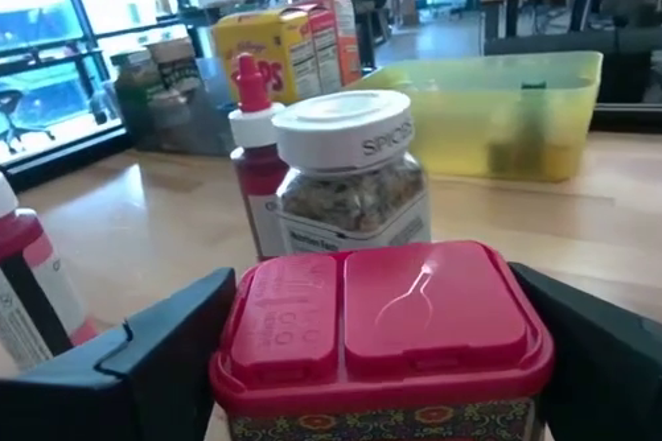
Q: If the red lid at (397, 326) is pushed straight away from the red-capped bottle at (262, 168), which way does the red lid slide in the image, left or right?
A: right
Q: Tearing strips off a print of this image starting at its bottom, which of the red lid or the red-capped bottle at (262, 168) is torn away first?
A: the red lid
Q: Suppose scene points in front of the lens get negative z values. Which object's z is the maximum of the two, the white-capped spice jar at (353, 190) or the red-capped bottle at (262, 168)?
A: the white-capped spice jar
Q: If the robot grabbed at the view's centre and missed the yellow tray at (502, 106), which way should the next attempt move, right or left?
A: right
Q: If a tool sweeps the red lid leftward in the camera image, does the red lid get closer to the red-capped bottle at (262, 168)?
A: yes
